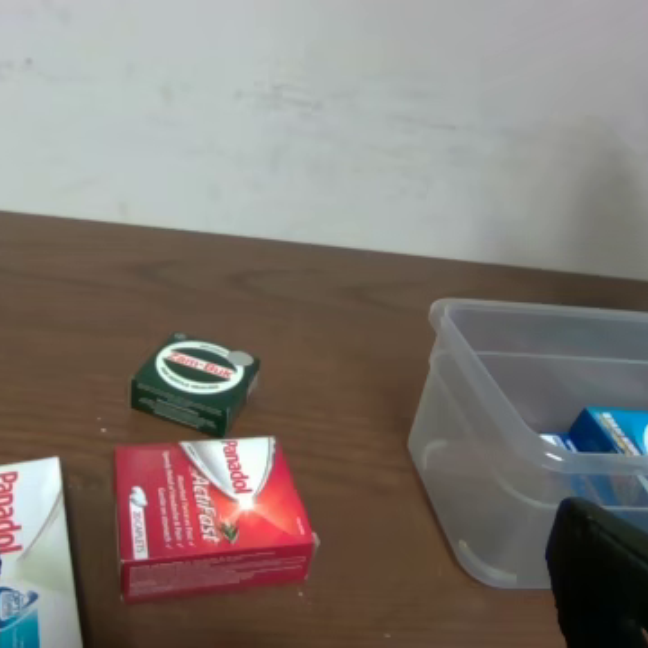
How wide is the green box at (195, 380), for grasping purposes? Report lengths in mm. About 69 millimetres.
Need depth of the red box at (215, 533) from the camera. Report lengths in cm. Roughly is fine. About 26 centimetres.
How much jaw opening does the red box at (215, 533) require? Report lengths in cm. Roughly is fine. About 8 centimetres.
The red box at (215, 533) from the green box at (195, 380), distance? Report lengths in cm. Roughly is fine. About 12 centimetres.
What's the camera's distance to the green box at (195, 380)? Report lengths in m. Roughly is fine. About 0.36 metres.
